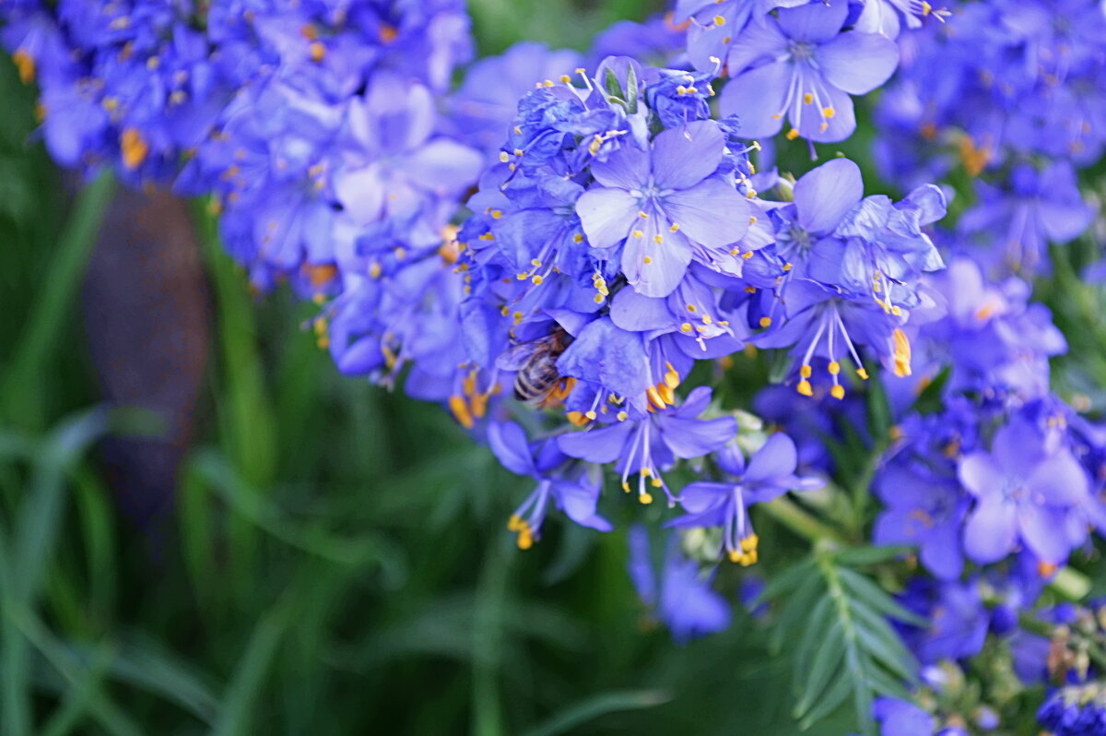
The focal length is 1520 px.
Could you figure out which of the blue flower cluster @ (x=667, y=288) and the narrow green leaf @ (x=823, y=669) is farther away?
Options: the narrow green leaf | the blue flower cluster
Answer: the narrow green leaf
For a 80 millimeters opening, is the blue flower cluster @ (x=667, y=288) narrow enough?
Options: Yes | No
Answer: Yes
How far should the jaws open to grab the blue flower @ (x=664, y=207)?
Options: 41 millimeters | 22 millimeters
Answer: 22 millimeters
Set the gripper width for the drooping flower @ (x=742, y=493): how wide is it?
Options: 21 millimeters | 93 millimeters | 34 millimeters | 56 millimeters
Answer: 21 millimeters
Whats the length of the purple flower @ (x=653, y=442)
Answer: 25 millimeters
